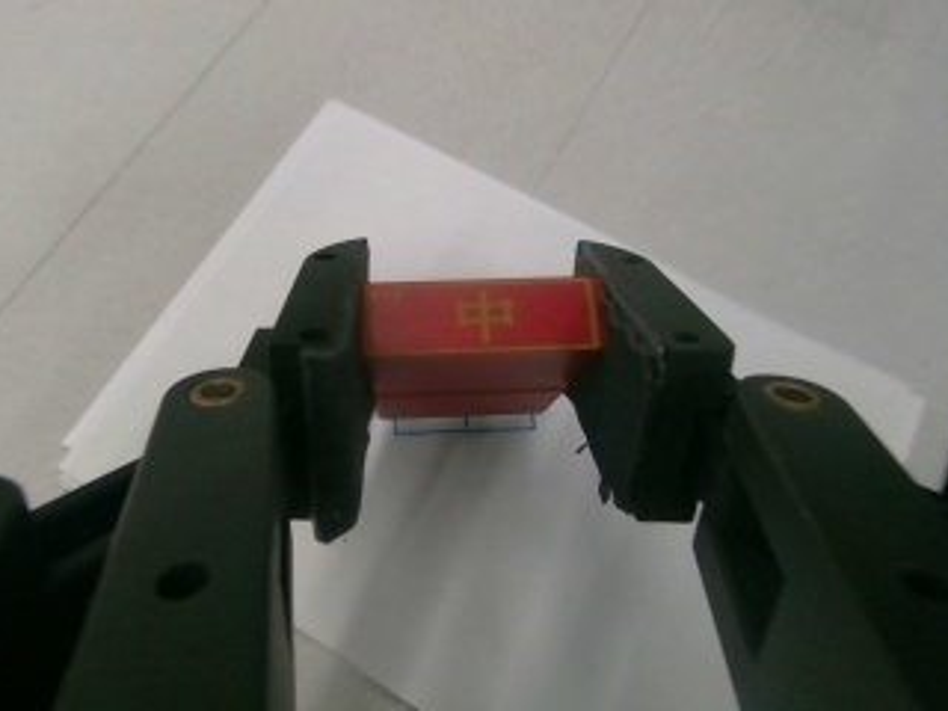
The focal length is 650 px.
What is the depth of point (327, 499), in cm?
8.0
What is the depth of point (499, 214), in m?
0.155
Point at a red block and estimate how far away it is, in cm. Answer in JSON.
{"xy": [481, 348], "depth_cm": 7.9}
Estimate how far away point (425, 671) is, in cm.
12.2
